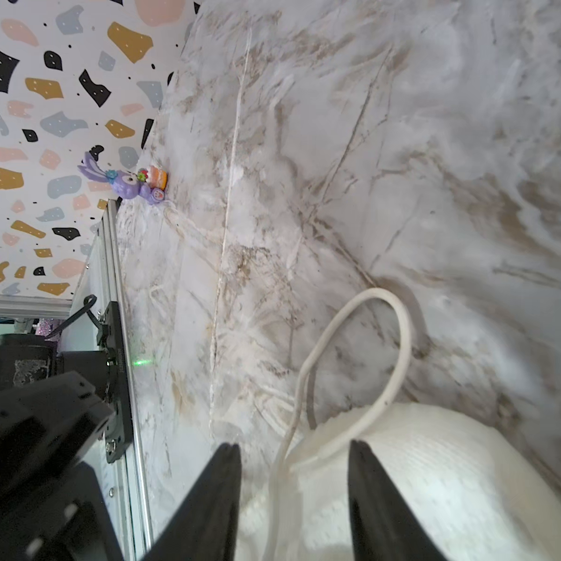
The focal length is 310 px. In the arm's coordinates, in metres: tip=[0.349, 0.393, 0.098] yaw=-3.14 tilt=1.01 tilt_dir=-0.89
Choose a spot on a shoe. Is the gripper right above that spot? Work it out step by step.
Shoe: pixel (459, 485)
Where the gripper would land: (381, 433)
Gap right in the picture ≈ 0.031 m
Gap up in the picture ≈ -0.010 m
Picture right, in the arm's axes = (cos(yaw), sin(yaw)) = (cos(-3.14), sin(-3.14)) = (-1.000, -0.002)
Picture up, in the arm's axes = (-sin(yaw), cos(yaw)) = (0.002, -1.000)
Move = gap right * picture right + gap up * picture up = 0.031 * (-1.000, -0.002) + (-0.010) * (0.002, -1.000) = (-0.031, 0.010) m
New position = tip + move = (0.349, 0.393) + (-0.031, 0.010) = (0.318, 0.403) m
Distance to move = sqrt((-0.031)^2 + 0.010^2) = 0.033 m
Lined up (within 0.02 m)? 0.033 >= 0.02, so no
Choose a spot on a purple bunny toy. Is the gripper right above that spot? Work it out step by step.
Purple bunny toy: pixel (133, 181)
Where the gripper would land: (381, 433)
Gap right in the picture ≈ -0.304 m
Gap up in the picture ≈ 0.221 m
Picture right, in the arm's axes = (cos(yaw), sin(yaw)) = (cos(-3.14), sin(-3.14)) = (-1.000, -0.002)
Picture up, in the arm's axes = (-sin(yaw), cos(yaw)) = (0.002, -1.000)
Move = gap right * picture right + gap up * picture up = -0.304 * (-1.000, -0.002) + 0.221 * (0.002, -1.000) = (0.304, -0.220) m
New position = tip + move = (0.349, 0.393) + (0.304, -0.220) = (0.653, 0.173) m
Distance to move = sqrt(0.304^2 + (-0.220)^2) = 0.375 m
Lined up (within 0.02 m)? 0.375 >= 0.02, so no
